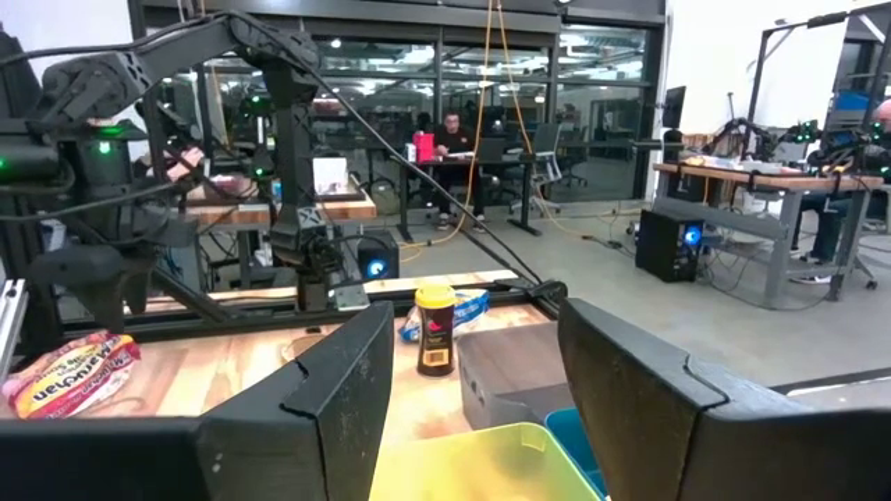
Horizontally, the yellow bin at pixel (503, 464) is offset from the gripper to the right.
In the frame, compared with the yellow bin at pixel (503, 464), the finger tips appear higher.
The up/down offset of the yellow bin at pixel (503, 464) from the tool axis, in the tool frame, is 0.245 meters down.
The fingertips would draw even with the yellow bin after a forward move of 0.194 meters.
